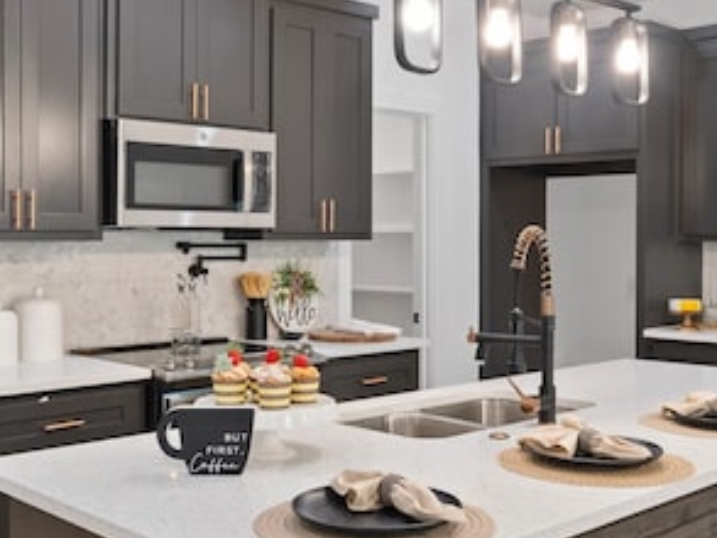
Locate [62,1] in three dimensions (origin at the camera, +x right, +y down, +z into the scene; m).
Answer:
(-1.05, -0.95, 3.58)

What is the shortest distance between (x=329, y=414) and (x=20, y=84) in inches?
75.9

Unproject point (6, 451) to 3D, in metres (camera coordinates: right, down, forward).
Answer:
(-1.11, 0.58, 3.21)

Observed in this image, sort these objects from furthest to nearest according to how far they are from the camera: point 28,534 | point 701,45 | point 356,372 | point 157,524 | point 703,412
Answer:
point 701,45, point 356,372, point 703,412, point 28,534, point 157,524

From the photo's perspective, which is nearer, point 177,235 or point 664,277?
point 177,235

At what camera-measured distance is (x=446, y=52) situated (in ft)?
18.7

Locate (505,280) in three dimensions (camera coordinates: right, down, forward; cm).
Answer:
(85, 6, 594)

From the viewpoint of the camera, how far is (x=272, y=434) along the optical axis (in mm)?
2470

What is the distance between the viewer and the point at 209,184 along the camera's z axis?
13.3 ft

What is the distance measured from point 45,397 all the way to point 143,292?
1086 mm

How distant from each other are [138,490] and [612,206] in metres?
4.73

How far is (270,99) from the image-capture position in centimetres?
432

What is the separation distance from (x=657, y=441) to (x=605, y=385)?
86 cm

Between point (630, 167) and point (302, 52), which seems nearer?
point (302, 52)

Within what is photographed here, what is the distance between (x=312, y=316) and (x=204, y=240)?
64 centimetres

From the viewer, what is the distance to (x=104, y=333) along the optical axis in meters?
4.20

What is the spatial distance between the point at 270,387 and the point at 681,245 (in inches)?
152

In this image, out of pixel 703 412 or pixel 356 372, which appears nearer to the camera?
pixel 703 412

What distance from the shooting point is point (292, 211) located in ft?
14.9

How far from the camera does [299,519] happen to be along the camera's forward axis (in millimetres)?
1725

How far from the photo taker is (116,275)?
425 cm

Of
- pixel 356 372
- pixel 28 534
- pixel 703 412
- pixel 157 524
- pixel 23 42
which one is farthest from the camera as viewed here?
pixel 356 372

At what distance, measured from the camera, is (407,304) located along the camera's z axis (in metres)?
5.92
